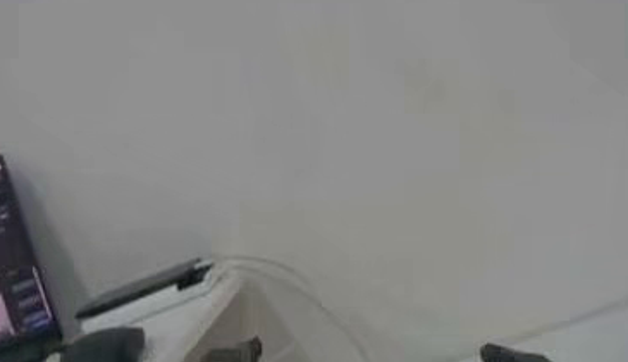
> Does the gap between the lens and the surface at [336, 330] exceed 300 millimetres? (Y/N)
Y.
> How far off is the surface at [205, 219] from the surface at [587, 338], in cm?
Roughly 48.1 centimetres.
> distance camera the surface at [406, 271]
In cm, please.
Roughly 69.1 centimetres.
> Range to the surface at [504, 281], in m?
Roughly 0.667 metres.
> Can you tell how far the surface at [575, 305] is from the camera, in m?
Roughly 0.652 metres.
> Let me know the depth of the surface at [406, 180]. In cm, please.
Roughly 67.6 centimetres.
